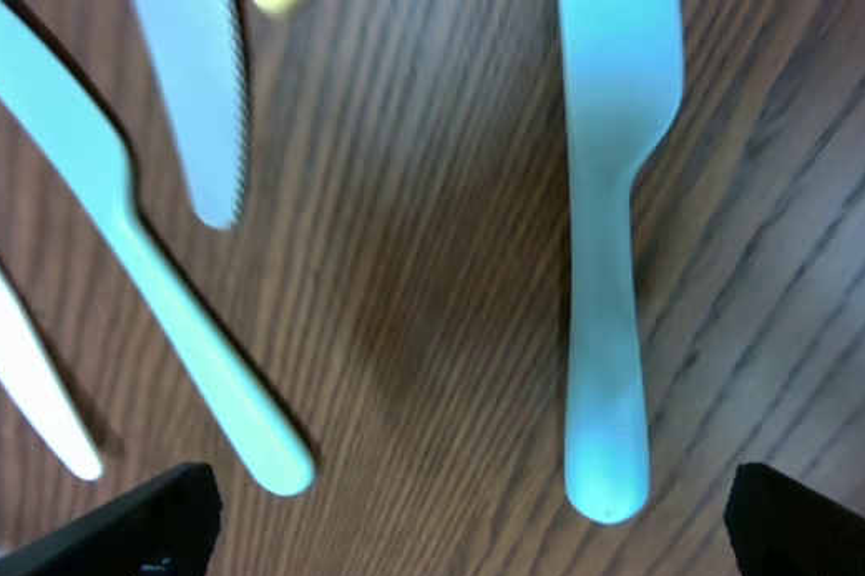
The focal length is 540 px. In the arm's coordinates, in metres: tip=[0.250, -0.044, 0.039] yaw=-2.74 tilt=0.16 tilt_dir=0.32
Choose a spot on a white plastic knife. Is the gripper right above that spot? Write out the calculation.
White plastic knife: at (191, 27)
Going straight down, the gripper lands at: (497, 354)
Error right in the picture ~ -0.071 m
Error up in the picture ~ 0.077 m
Picture right, in the arm's axes = (cos(yaw), sin(yaw)) = (cos(-2.74), sin(-2.74)) = (-0.920, -0.391)
Picture up, in the arm's axes = (-sin(yaw), cos(yaw)) = (0.391, -0.920)
Move = error right * picture right + error up * picture up = -0.071 * (-0.920, -0.391) + 0.077 * (0.391, -0.920) = (0.095, -0.043) m
New position = tip + move = (0.250, -0.044) + (0.095, -0.043) = (0.345, -0.087) m
Length of the move = sqrt(0.095**2 + (-0.043)**2) = 0.104 m
Lined up (within 0.02 m)? 0.104 >= 0.02, so no
